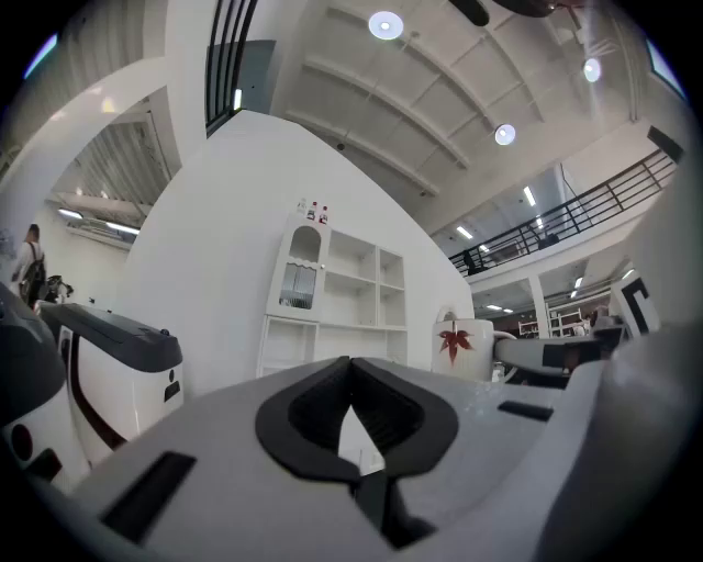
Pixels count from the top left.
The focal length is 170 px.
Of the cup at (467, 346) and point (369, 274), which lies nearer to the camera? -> The cup at (467, 346).
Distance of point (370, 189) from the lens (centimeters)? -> About 201.0 centimeters.
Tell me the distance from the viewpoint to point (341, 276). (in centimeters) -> About 110.6 centimeters.
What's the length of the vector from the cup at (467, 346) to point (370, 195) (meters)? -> About 2.120 meters.
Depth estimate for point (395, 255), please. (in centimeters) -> About 141.5 centimeters.
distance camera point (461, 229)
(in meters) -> About 5.608 meters.
